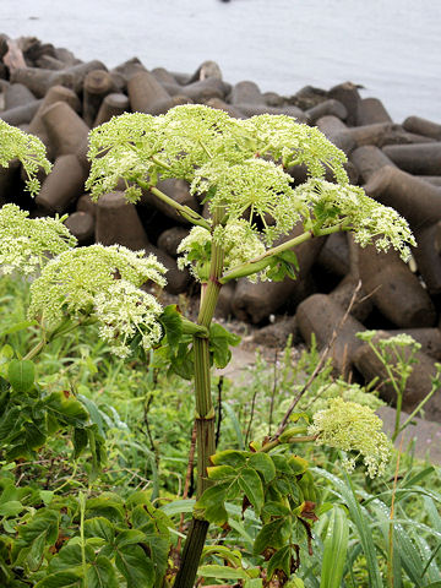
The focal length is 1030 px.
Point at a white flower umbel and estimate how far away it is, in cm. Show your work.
Pixel: (101, 293)
Opposite edges: (33, 282), (161, 306)
Size in the image = √((161 - 33)² + (306 - 282)²) = 130 px
True size ≈ 14.6 cm
Distance from the camera = focal length × true size / size in the image = 1030 × 14.6 / 130 = 115.7 cm
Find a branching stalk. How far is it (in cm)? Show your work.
Pixel: (177, 206)
Opposite edges: (136, 180), (210, 228)
Size in the image = √((210 - 136)² + (228 - 180)²) = 88 px
True size ≈ 11.0 cm
Distance from the camera = focal length × true size / size in the image = 1030 × 11.0 / 88 = 128.8 cm
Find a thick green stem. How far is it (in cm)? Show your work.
Pixel: (275, 251)
Opposite edges: (219, 281), (343, 223)
Size in the image = √((343 - 219)² + (281 - 223)²) = 137 px
True size ≈ 16.8 cm
Distance from the camera = focal length × true size / size in the image = 1030 × 16.8 / 137 = 126.3 cm
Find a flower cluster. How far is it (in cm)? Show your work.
Pixel: (244, 173)
Opposite edges: (92, 131), (406, 222)
Size in the image = √((406 - 92)² + (222 - 131)²) = 327 px
True size ≈ 39.7 cm
Distance from the camera = focal length × true size / size in the image = 1030 × 39.7 / 327 = 125.0 cm
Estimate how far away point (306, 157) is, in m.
1.270
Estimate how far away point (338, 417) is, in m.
1.306
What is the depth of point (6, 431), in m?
1.269
